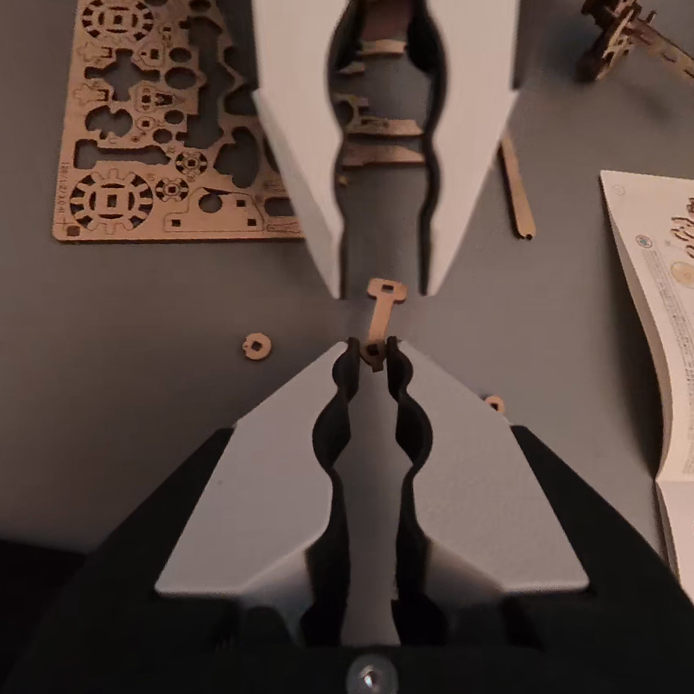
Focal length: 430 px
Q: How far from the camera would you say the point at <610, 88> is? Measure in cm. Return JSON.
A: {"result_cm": 23.4}
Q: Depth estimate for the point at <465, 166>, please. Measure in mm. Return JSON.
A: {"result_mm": 133}
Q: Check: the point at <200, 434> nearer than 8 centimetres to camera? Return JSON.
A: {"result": false}
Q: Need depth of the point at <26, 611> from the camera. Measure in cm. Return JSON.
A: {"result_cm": 11.8}
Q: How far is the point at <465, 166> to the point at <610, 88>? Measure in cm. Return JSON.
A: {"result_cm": 16.9}
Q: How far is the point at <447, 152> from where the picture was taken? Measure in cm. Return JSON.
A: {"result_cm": 13.1}
